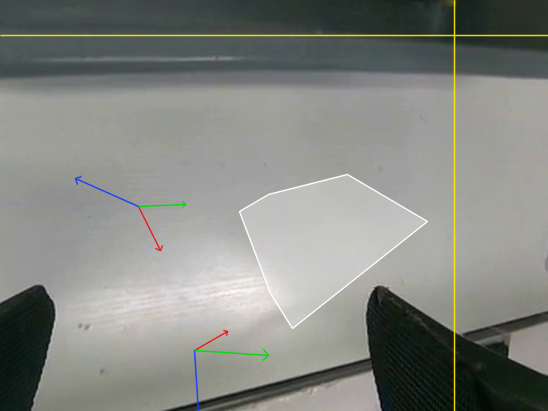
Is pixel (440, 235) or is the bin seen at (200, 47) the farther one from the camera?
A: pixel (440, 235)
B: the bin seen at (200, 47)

A

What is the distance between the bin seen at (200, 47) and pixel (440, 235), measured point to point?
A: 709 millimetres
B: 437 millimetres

B

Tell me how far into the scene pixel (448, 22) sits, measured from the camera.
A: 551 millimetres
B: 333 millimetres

A

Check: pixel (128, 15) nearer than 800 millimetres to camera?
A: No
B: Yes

B

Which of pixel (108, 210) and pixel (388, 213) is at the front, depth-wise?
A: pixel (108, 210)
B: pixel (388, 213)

A

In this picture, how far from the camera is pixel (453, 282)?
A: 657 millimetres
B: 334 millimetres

A

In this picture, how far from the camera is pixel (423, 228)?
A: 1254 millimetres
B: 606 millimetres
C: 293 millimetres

B

